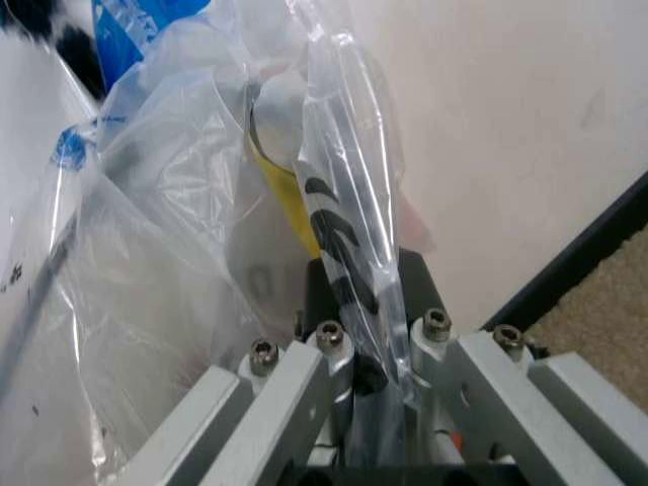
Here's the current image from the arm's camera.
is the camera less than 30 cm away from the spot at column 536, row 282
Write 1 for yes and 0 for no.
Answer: 0
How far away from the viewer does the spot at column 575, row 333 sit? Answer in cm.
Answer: 41 cm
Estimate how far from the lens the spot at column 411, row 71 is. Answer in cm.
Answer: 33 cm
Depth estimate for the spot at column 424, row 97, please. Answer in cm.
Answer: 34 cm
